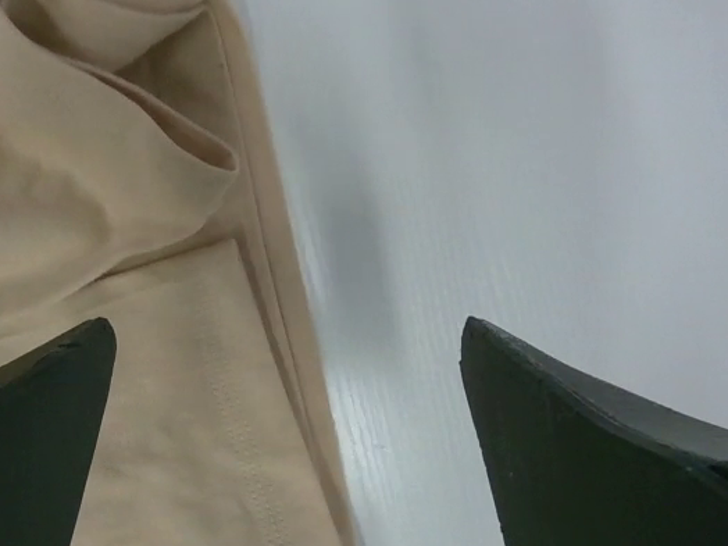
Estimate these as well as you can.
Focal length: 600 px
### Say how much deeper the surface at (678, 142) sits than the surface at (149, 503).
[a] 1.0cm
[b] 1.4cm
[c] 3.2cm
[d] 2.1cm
c

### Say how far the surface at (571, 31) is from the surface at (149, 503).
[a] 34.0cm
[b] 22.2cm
b

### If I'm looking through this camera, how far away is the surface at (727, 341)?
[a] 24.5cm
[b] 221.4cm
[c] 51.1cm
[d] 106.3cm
a

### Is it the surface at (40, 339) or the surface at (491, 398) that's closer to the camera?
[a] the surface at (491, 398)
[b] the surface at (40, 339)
a

